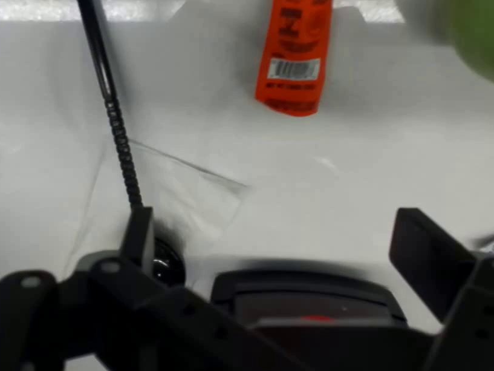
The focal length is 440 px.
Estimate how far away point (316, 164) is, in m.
0.238
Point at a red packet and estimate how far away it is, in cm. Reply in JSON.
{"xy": [295, 39], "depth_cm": 19.1}
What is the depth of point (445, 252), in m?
0.127
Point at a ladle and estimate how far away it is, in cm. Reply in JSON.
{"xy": [110, 99], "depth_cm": 22.3}
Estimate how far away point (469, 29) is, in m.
0.156
